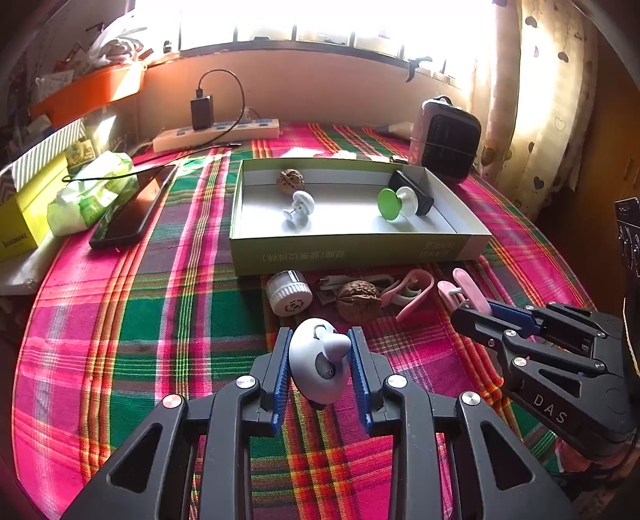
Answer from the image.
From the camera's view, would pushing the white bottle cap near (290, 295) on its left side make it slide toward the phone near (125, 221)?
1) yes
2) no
2
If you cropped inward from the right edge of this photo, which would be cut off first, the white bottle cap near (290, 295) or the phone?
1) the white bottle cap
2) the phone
1
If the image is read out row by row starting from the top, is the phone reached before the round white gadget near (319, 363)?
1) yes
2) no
1
